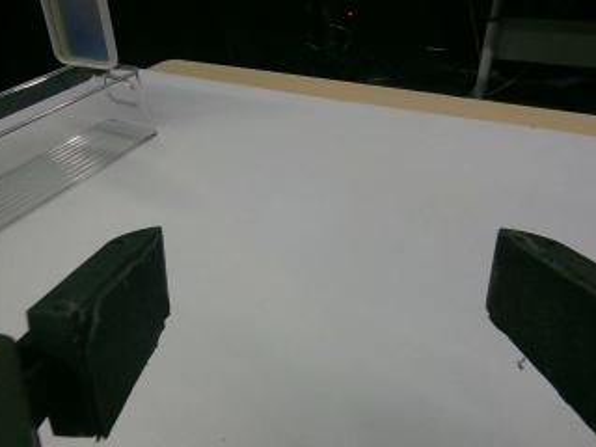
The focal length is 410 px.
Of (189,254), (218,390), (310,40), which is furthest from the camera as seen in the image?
(310,40)

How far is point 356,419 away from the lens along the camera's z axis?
19.5cm

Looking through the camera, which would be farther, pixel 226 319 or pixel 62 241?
pixel 62 241

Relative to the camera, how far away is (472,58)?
70.14 inches

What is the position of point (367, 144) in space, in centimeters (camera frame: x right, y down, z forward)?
(6.7, -7.6, 38.9)

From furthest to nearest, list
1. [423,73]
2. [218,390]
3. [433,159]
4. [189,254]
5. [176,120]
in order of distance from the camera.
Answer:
[423,73] → [176,120] → [433,159] → [189,254] → [218,390]

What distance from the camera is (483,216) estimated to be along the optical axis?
11.60 inches

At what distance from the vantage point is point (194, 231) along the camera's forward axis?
315 millimetres

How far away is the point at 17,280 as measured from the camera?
0.955ft

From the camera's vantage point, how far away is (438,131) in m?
0.392

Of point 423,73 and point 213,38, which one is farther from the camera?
point 423,73

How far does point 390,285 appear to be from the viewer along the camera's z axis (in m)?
0.256

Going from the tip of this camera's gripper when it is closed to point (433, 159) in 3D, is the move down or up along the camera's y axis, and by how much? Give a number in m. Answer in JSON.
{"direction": "up", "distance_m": 0.063}

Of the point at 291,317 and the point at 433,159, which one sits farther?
the point at 433,159

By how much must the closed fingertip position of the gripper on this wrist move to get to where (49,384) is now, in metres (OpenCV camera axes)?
(-0.046, 0.019, -0.049)

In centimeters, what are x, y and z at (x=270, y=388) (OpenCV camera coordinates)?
(-1.4, 8.6, 21.1)

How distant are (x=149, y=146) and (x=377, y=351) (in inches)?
12.96

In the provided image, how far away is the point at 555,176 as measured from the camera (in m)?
0.322

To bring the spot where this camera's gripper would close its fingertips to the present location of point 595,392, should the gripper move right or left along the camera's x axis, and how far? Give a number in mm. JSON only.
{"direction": "right", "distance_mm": 44}

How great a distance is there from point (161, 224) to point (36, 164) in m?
0.203

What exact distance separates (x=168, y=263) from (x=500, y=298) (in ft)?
0.796

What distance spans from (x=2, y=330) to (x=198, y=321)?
130 millimetres

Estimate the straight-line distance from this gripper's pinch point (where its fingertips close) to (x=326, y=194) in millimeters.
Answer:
224

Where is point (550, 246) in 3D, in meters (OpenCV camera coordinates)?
(0.053, 0.005, 0.085)

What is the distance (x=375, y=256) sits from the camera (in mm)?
277

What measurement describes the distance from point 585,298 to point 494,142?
33.4cm

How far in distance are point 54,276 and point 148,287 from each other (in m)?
0.256
